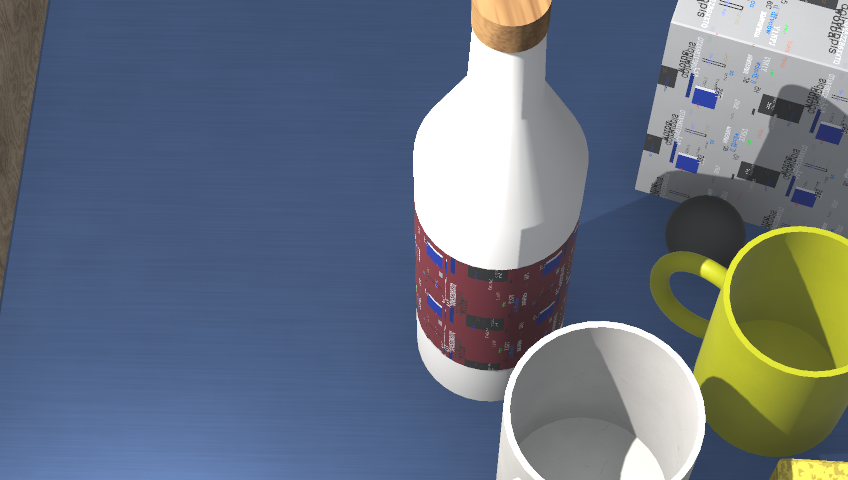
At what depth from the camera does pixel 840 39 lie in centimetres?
77.1

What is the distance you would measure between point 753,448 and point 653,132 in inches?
6.75

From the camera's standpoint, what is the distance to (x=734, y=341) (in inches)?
30.20

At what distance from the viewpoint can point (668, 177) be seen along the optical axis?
0.89 metres

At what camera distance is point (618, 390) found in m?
0.81

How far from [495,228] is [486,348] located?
12.1 cm

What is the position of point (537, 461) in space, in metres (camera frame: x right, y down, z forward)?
(0.058, 0.113, 0.837)

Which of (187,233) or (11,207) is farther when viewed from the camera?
(11,207)

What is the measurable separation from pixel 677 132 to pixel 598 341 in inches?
5.71

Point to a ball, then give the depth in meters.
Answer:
(706, 229), 0.858 meters

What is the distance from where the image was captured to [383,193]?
0.92 meters

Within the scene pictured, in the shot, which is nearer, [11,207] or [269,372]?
[269,372]

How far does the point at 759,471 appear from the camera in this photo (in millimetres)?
838

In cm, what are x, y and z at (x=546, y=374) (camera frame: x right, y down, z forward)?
(5.9, 6.4, 78.3)

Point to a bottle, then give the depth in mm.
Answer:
(495, 205), 685 mm

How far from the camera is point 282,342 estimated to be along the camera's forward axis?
0.87 metres

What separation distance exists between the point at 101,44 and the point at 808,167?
16.30 inches

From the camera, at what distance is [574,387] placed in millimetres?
812

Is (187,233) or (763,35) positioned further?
(187,233)
